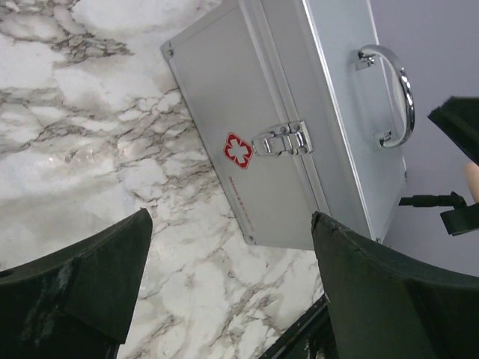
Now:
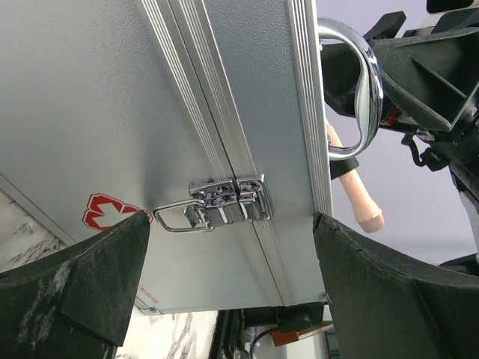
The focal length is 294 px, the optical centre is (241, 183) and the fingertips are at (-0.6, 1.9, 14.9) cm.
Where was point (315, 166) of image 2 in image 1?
[328, 115]
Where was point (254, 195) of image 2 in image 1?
[297, 132]
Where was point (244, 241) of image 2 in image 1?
[299, 173]
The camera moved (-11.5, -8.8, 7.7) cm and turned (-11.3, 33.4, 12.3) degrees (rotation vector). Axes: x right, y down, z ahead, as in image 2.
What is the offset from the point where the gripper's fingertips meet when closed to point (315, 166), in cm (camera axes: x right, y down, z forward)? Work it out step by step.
In image 1: (328, 115)
Lens distortion: small
With the camera's turn undone = (328, 115) rotated by (11.3, -33.4, -12.3) degrees = (127, 48)
Shift in x = 127 - 315 = -188 px
Pixels from centre = 127 - 241 = -114 px
Depth = (focal length * move right - pixels from centre * move ahead) / shift = (294 * (-11.5) - (-114) * 7.7) / (-188) = (-3381 - (-877.8)) / (-188) = -2503.2 / (-188) = 13.3 cm
Right of the camera = (x - centre x) * depth / focal length = (315 - 241) * 13.3 / 294 = 3.3 cm
Down from the camera = (y - centre y) * depth / focal length = (166 - 183) * 13.3 / 294 = -0.8 cm
Offset = (right, down, depth) - fingertips = (3.3, -0.8, 13.3) - (-0.6, 1.9, 14.9) = (3.9, -2.7, -1.6) cm
Between the fingers? no
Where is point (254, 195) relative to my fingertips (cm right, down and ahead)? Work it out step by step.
In image 1: (297, 132)
Lens distortion: small
With the camera's turn undone = (297, 132) rotated by (11.3, -33.4, -12.3) degrees = (95, 69)
Shift in x = 95 - 254 = -159 px
Pixels from centre = 95 - 241 = -146 px
Depth = (focal length * move right - pixels from centre * move ahead) / shift = (294 * (-11.5) - (-146) * 7.7) / (-159) = (-3381 - (-1124.2)) / (-159) = -2256.8 / (-159) = 14.2 cm
Right of the camera = (x - centre x) * depth / focal length = (254 - 241) * 14.2 / 294 = 0.6 cm
Down from the camera = (y - centre y) * depth / focal length = (195 - 183) * 14.2 / 294 = 0.6 cm
Offset = (right, down, depth) - fingertips = (0.6, 0.6, 14.2) - (-0.6, 1.9, 14.9) = (1.2, -1.3, -0.7) cm
Between the fingers? maybe
